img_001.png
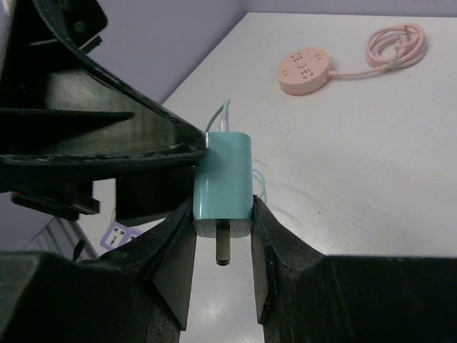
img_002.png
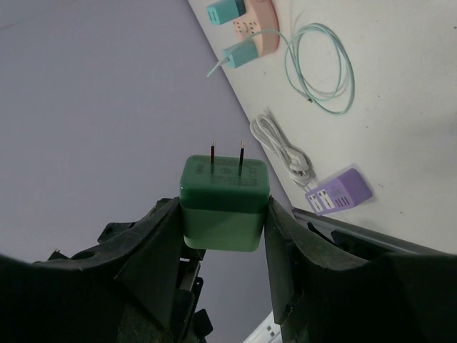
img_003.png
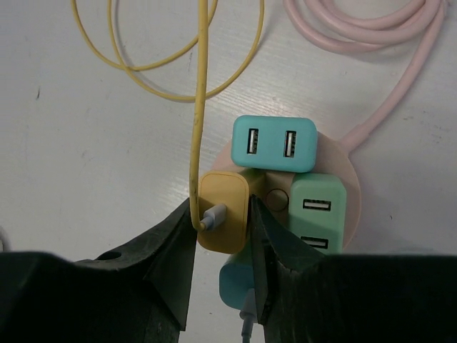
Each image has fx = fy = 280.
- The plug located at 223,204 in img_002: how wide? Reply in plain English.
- The span of the plug located at 223,204 in img_002 from edge to edge is 3.9 centimetres.
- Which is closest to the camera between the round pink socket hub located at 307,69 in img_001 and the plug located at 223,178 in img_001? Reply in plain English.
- Of the two, the round pink socket hub located at 307,69 in img_001 and the plug located at 223,178 in img_001, the one nearest the camera is the plug.
